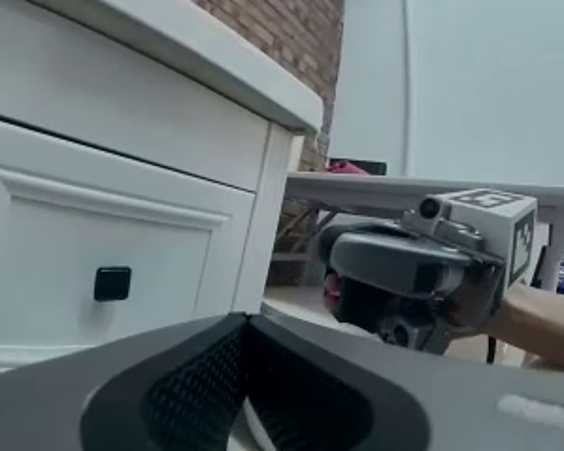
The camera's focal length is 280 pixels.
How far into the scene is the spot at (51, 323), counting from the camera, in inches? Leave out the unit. 7.3
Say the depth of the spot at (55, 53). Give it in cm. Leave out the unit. 14.5
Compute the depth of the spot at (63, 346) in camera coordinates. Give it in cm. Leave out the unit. 19.5
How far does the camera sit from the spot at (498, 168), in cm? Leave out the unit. 106.6
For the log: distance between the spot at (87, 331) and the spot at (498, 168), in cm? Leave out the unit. 141.8
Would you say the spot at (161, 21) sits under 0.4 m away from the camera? yes
